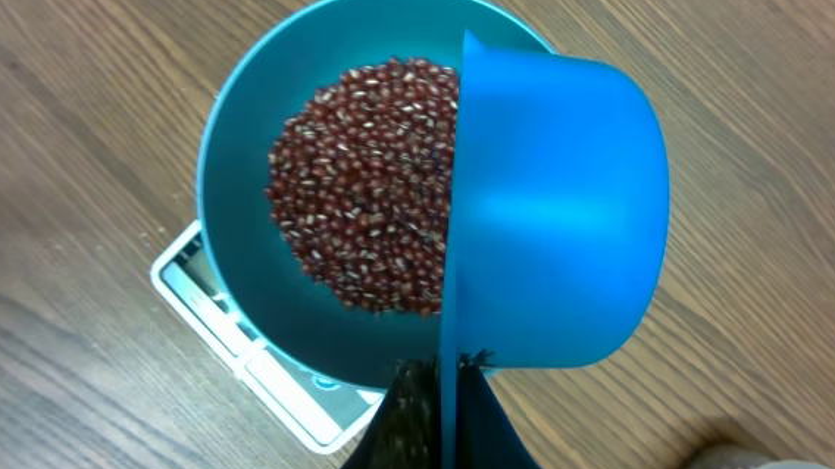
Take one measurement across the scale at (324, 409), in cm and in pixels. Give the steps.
Actual size: about 15.2 cm
Opposite edges: (164, 250), (356, 431)
Apparent size = sqrt((356 - 164)^2 + (431 - 250)^2) = 264 px
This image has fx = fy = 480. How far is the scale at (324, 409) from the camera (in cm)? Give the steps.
Depth = focal length * actual size / apparent size = 480 * 15.2 / 264 = 27.6 cm
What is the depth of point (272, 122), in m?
0.223
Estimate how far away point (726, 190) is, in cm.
30.2
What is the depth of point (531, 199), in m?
0.100
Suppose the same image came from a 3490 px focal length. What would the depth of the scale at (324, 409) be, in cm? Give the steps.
Depth = focal length * actual size / apparent size = 3490 * 15.2 / 264 = 200.9 cm
